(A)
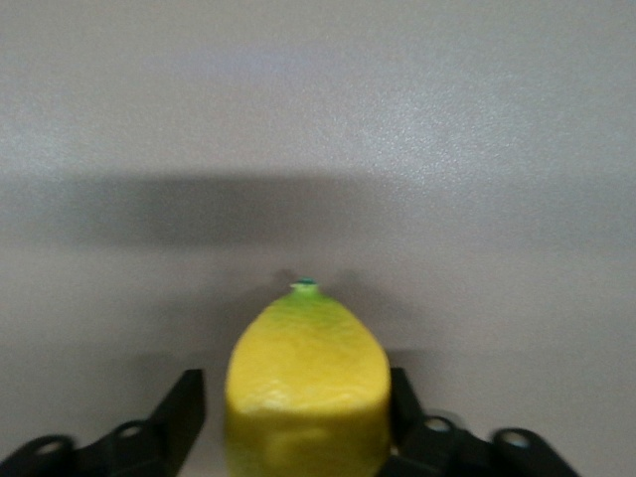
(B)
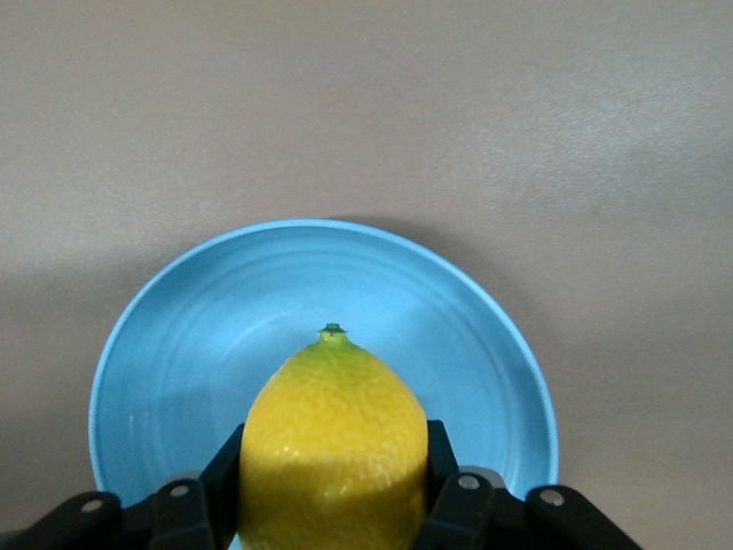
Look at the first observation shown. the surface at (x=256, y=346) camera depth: 0.12m
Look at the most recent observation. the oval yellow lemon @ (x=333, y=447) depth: 0.11m
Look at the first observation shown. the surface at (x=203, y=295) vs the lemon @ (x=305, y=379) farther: the surface at (x=203, y=295)
